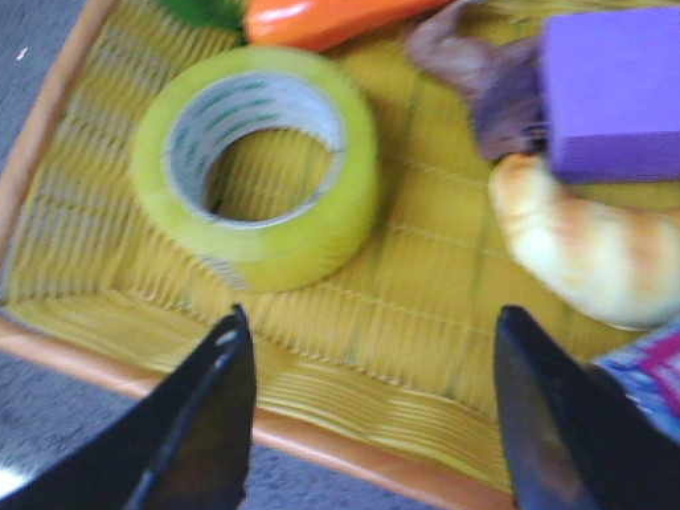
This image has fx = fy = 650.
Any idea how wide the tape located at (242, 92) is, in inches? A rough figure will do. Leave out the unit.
4

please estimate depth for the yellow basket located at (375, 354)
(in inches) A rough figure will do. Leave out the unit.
12

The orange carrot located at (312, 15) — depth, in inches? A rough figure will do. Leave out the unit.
14

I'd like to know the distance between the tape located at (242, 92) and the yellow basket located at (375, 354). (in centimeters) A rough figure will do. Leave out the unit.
14

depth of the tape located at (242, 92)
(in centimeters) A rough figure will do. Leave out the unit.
32

